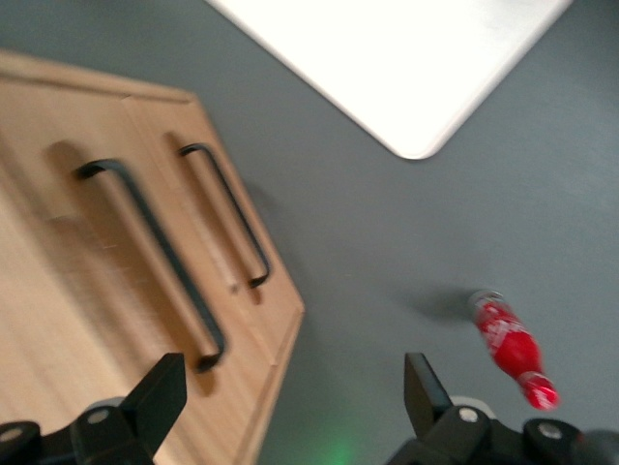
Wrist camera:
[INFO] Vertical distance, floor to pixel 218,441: 300 mm
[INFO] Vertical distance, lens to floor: 505 mm
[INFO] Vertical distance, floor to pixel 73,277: 328 mm
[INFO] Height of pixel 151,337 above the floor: 303 mm
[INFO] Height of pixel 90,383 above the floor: 348 mm
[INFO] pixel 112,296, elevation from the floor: 311 mm
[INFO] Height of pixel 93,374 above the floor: 346 mm
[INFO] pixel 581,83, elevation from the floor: 0 mm
